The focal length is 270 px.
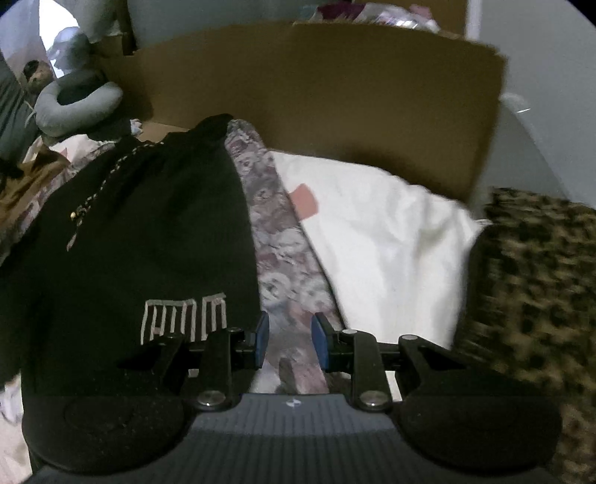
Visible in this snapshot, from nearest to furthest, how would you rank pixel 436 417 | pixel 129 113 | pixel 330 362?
pixel 436 417 → pixel 330 362 → pixel 129 113

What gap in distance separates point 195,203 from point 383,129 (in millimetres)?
240

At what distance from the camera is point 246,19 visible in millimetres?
328

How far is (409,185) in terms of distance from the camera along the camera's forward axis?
31.5cm

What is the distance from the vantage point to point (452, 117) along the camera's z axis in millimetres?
219

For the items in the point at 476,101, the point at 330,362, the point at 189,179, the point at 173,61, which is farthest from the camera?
the point at 173,61

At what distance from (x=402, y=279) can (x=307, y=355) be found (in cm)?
10.6

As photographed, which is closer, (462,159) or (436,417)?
(436,417)

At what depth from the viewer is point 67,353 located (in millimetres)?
205

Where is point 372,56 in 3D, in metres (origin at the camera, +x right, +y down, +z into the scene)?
(0.079, -0.195, 0.220)

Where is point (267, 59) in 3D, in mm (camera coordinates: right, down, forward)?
(-38, -267, 318)

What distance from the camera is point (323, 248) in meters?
0.281

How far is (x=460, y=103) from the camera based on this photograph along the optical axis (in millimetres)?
201

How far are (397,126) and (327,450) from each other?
30.9cm

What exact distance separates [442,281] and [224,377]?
231 millimetres

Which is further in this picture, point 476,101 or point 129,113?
point 129,113

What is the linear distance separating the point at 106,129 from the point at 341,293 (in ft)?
2.121

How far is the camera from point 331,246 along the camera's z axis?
0.922 ft

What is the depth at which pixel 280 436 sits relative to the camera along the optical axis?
4.4cm

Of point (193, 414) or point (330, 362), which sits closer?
point (193, 414)

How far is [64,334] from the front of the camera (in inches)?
8.54

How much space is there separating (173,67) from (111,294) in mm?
462

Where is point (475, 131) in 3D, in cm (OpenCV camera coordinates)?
(18.0, -11.9, 21.3)
